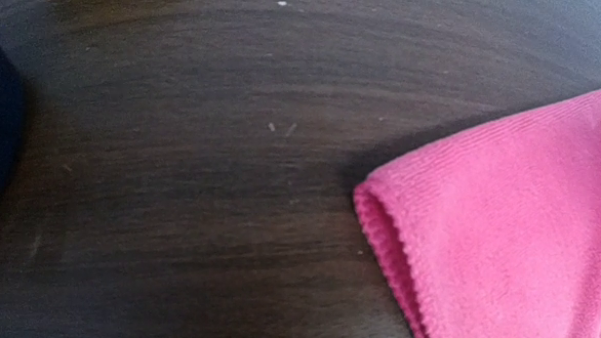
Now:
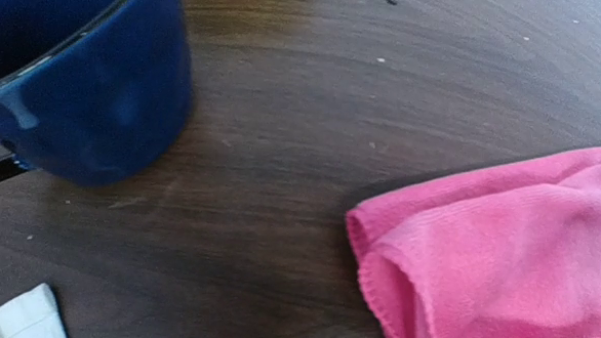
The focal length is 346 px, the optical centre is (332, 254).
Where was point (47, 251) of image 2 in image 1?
out of view
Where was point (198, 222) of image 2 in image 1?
[47, 288]
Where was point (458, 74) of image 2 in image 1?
[399, 8]
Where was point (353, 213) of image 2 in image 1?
moved
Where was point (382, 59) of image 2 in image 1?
[283, 3]
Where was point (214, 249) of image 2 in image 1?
[71, 322]
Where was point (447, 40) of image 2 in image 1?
out of view
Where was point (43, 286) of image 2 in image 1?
out of view
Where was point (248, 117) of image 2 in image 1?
[93, 123]
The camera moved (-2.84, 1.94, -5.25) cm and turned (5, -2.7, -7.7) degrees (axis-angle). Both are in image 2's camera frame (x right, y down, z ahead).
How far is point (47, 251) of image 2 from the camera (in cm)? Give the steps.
In image 1: out of view, so can't triangulate
Depth ≈ 11.9 cm
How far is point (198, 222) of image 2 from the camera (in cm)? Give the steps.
In image 1: (47, 288)
Lens distortion: too large to triangulate
Depth ≈ 13.6 cm
